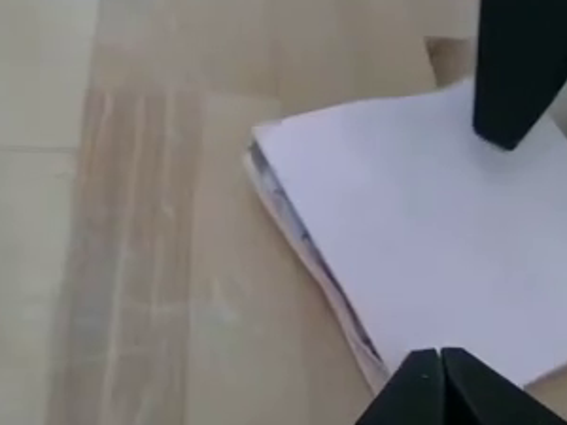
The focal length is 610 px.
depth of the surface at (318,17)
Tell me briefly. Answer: 190 mm.
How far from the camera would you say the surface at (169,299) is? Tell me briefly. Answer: Estimated at 128 mm.
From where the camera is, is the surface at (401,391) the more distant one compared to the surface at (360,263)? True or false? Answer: False.
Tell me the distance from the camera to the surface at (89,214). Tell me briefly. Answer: Estimated at 139 mm.
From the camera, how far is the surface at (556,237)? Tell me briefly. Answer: The depth is 140 mm.
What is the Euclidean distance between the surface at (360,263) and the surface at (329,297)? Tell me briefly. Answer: roughly 10 mm
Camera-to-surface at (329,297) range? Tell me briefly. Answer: 130 mm from the camera.
